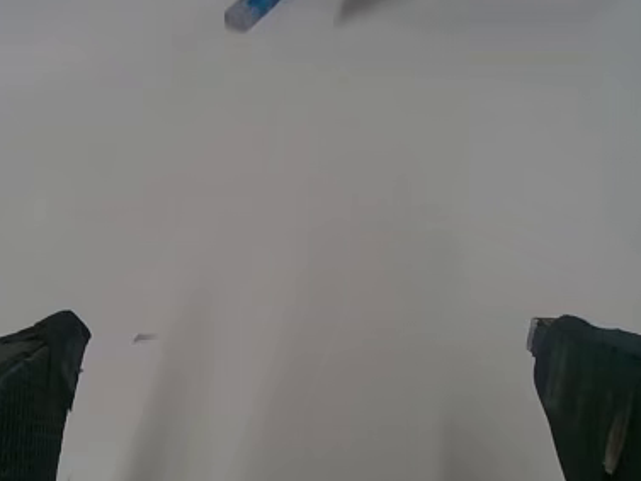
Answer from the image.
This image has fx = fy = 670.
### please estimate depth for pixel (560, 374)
~9.4 centimetres

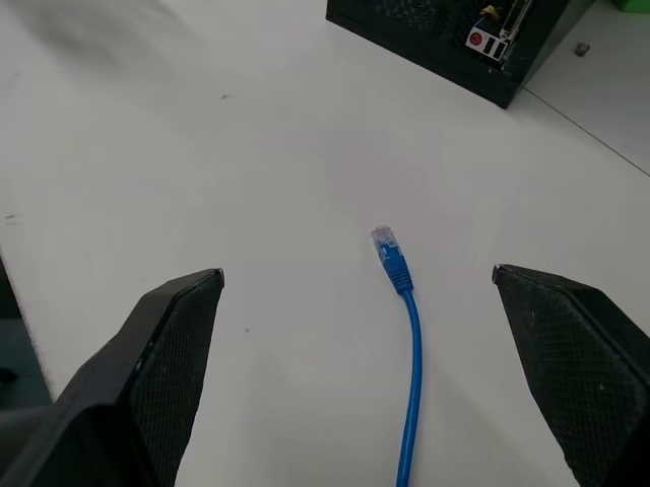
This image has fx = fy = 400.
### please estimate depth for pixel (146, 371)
~6.1 centimetres

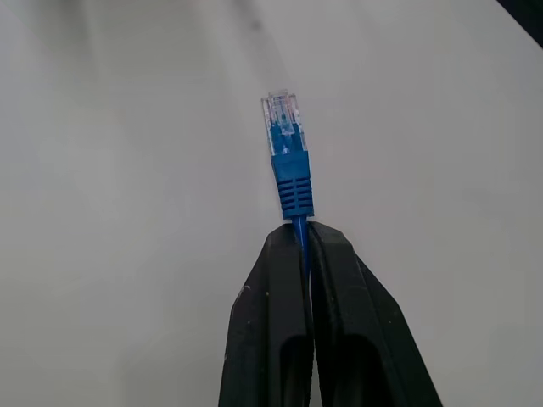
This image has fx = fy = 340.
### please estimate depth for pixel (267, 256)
~7.8 centimetres

